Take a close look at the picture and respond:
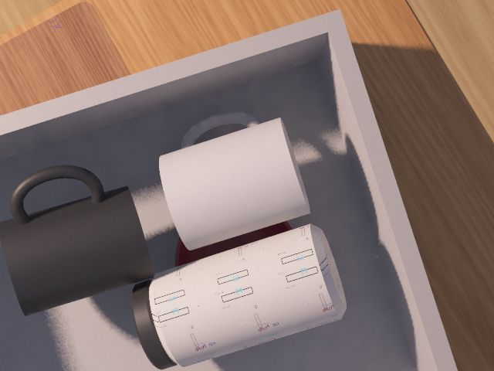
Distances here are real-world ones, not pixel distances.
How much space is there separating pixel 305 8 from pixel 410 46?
0.314 ft

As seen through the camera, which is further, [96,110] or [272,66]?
[272,66]

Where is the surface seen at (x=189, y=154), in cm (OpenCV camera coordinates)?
(-4.4, -2.3, 77.7)

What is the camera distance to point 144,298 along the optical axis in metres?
0.774

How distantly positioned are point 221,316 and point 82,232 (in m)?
0.120

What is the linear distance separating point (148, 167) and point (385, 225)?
0.214m

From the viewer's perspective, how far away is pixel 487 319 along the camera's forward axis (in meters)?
0.862

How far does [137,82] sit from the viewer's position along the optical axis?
751mm

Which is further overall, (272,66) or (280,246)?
(272,66)

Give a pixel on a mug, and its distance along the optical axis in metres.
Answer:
(72, 243), 0.750 metres

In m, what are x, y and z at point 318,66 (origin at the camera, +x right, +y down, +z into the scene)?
(0.061, -0.101, 0.870)

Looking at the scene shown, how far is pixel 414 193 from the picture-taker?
0.867 m

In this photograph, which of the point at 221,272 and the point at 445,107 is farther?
the point at 445,107

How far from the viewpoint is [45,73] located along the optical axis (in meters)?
0.872

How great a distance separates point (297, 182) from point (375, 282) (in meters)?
0.151

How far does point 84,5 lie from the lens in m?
0.875

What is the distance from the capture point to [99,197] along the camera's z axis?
0.767 meters

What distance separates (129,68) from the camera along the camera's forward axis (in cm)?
87.3
